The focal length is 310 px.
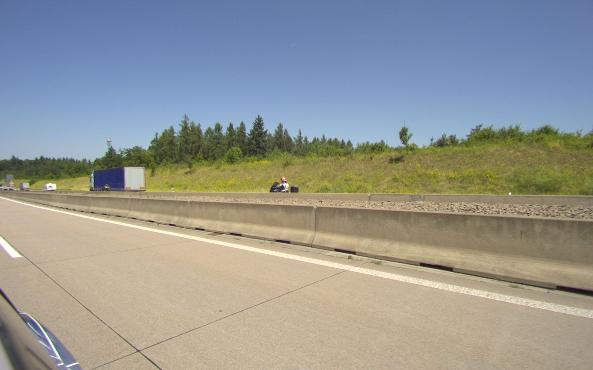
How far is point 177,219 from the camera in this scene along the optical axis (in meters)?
12.2

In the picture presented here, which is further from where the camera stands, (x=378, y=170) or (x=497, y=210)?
(x=378, y=170)

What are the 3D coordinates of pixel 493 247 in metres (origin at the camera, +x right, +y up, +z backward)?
(3.35, -1.03, -5.12)

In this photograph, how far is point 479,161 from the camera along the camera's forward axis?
29.0m

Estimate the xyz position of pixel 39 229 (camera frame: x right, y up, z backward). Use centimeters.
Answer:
(-943, -166, -1149)

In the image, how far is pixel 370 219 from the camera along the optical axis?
674cm

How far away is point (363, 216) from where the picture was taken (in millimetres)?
6833

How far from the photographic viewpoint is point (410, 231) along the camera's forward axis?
6.11 meters

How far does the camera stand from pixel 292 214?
8.27m

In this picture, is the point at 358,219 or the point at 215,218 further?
the point at 215,218

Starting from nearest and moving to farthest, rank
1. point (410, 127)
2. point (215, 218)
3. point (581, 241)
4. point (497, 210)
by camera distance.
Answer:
point (581, 241)
point (497, 210)
point (215, 218)
point (410, 127)

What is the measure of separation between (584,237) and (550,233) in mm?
378

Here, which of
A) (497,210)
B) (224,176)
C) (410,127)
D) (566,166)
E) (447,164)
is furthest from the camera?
(224,176)

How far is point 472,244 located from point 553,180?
78.6 ft

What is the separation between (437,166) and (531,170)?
7.60 m

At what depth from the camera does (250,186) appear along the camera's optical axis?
4565cm

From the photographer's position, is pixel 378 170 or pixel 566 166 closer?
pixel 566 166

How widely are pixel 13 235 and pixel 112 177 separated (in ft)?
115

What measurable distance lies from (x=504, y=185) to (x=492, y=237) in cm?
2395

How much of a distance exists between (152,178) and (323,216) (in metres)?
35.8

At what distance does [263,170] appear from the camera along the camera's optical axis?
164 feet

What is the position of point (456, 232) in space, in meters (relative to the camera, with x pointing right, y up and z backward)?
(2.95, -0.86, -5.54)

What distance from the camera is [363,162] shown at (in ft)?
126
